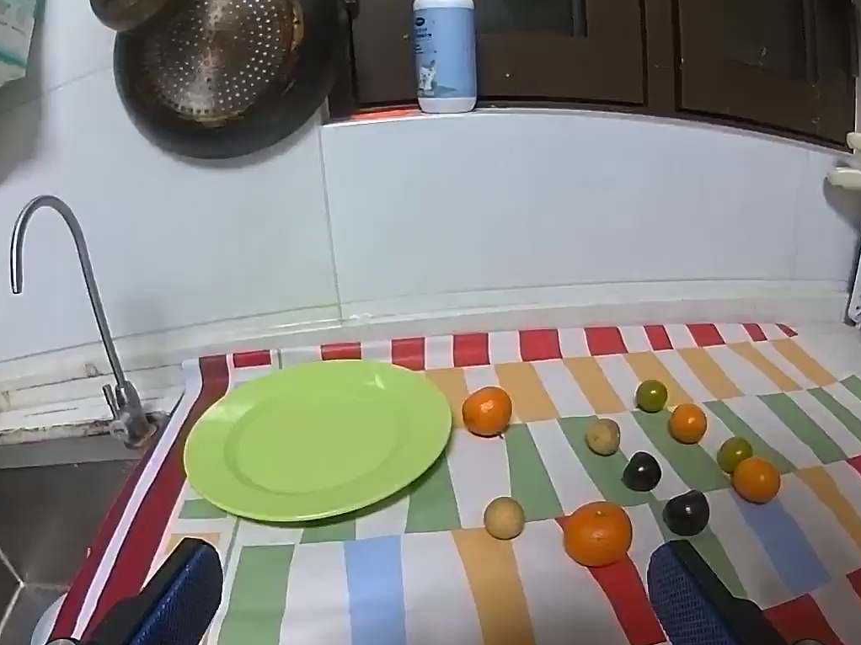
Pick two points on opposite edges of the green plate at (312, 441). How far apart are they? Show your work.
Real span ≈ 21.4 cm
Edge pixels: (184, 467), (450, 414)
Span in the image = √((450 - 184)² + (467 - 414)²) = 271 px
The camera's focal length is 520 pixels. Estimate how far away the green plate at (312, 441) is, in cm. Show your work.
Distance = focal length · real span / span in the image = 520 · 21.4 / 271 = 41.1 cm
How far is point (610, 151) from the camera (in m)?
0.467
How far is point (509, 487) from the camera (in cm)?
35.8
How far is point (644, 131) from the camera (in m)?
0.458
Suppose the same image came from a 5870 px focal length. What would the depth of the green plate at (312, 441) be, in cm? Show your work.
Distance = focal length · real span / span in the image = 5870 · 21.4 / 271 = 463.5 cm
